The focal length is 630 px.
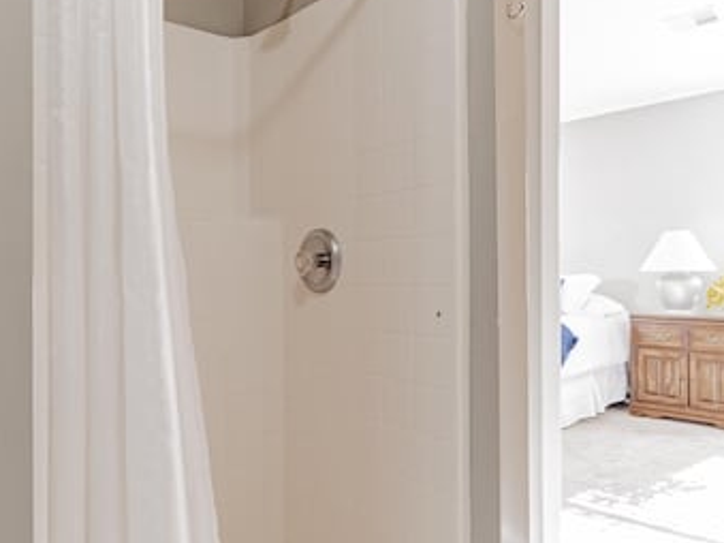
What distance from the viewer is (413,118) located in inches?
53.1

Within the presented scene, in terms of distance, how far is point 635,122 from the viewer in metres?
5.65

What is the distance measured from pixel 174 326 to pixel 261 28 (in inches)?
51.7

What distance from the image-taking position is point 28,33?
2.19ft

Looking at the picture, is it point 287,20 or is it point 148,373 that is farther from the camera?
point 287,20

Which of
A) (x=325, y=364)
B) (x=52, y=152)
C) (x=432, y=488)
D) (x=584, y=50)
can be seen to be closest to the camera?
(x=52, y=152)

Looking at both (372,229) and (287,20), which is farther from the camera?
(287,20)

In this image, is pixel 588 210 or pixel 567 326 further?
pixel 588 210

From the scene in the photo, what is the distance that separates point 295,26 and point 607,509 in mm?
2398

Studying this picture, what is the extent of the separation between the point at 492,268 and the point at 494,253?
1.1 inches

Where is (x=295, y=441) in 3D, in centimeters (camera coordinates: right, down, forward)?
(-18, 46, 166)

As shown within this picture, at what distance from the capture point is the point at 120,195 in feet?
2.37

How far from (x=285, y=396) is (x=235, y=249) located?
1.40 ft

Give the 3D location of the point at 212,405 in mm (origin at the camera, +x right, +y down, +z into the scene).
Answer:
(-406, 361, 1662)

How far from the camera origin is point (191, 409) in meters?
0.77

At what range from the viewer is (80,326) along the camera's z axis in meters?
0.70

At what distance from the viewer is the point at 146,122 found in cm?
74

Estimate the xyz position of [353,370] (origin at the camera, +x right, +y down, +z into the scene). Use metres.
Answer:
(-0.02, 0.24, 1.49)

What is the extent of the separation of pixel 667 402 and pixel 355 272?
3.98 metres

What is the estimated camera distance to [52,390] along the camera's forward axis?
69cm

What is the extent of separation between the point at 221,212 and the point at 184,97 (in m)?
0.33

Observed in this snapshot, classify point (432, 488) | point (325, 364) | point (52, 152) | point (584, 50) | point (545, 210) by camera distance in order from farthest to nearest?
point (584, 50) > point (545, 210) > point (325, 364) > point (432, 488) > point (52, 152)

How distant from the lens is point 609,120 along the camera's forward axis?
5832 mm
